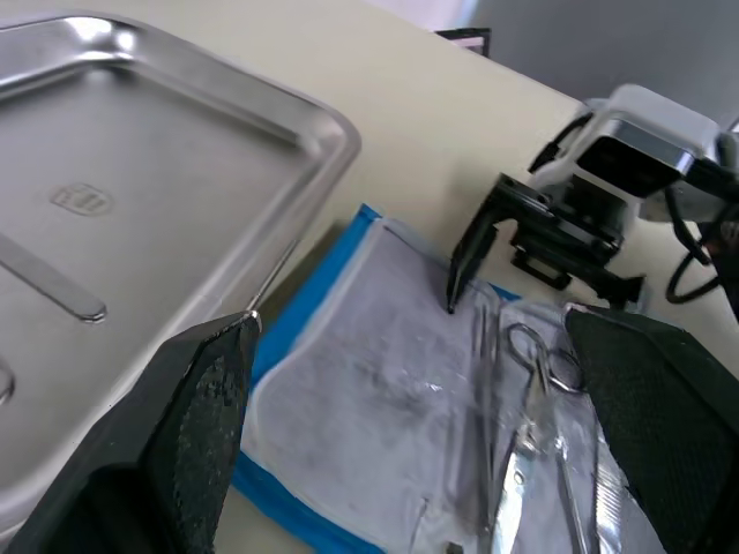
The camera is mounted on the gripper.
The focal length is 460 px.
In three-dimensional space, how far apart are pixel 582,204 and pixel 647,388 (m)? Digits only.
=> 0.184
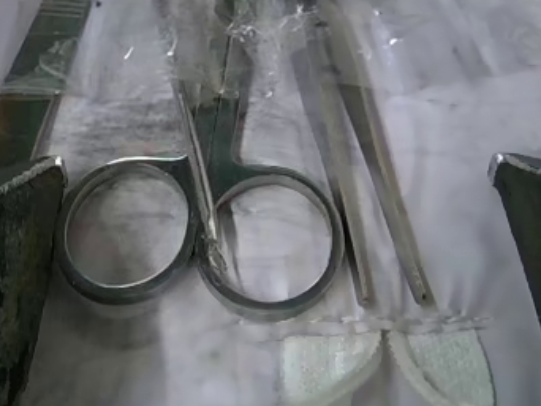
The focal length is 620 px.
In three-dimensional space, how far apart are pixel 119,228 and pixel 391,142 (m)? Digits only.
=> 0.050
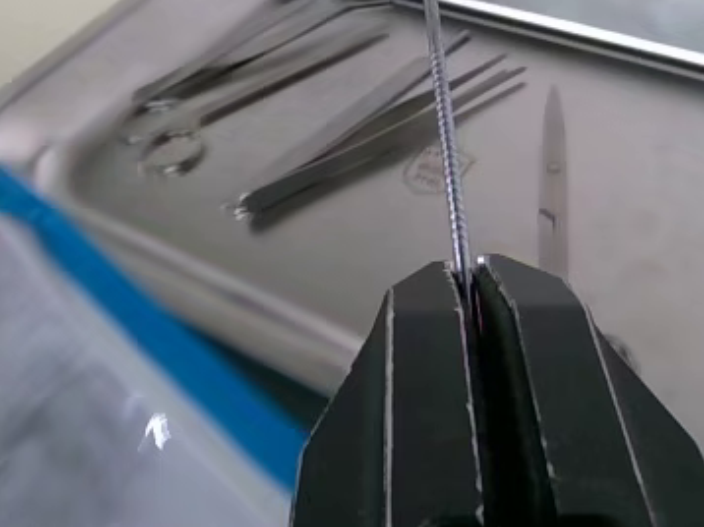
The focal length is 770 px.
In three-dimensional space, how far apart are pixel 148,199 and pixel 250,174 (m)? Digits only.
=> 0.032
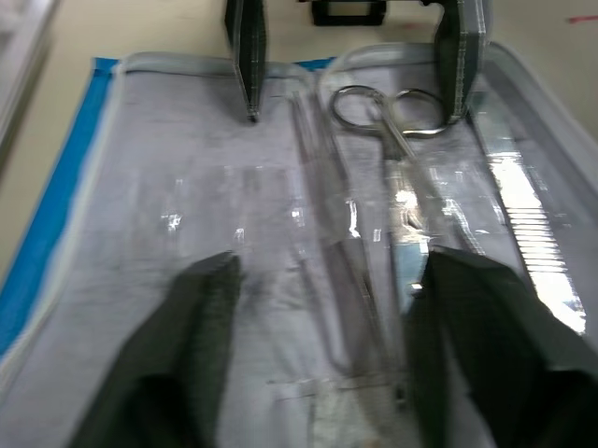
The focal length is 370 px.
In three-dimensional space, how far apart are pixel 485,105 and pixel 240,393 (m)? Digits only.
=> 0.126
